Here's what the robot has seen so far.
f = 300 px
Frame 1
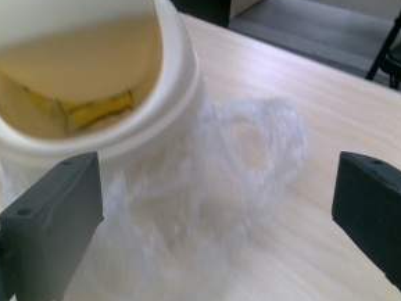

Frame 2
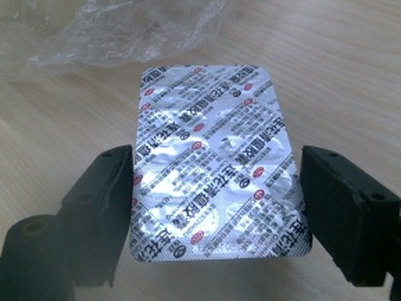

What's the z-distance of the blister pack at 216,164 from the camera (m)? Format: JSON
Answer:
{"estimate_m": 0.092}
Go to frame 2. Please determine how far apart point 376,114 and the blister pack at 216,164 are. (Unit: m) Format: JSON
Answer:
{"estimate_m": 0.128}
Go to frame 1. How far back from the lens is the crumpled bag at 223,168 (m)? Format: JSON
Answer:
{"estimate_m": 0.213}
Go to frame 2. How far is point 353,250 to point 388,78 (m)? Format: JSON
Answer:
{"estimate_m": 0.158}
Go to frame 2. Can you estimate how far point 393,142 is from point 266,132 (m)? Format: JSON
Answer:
{"estimate_m": 0.104}
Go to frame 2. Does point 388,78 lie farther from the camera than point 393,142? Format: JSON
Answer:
{"estimate": true}
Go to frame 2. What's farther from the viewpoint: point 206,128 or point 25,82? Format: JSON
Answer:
{"estimate": "point 25,82"}
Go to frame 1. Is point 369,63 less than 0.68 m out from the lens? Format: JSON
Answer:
{"estimate": false}
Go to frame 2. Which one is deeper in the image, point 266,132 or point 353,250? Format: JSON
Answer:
{"estimate": "point 266,132"}
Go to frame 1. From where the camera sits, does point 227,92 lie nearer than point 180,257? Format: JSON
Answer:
{"estimate": false}
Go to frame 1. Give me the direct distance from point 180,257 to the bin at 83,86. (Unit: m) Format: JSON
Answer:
{"estimate_m": 0.133}
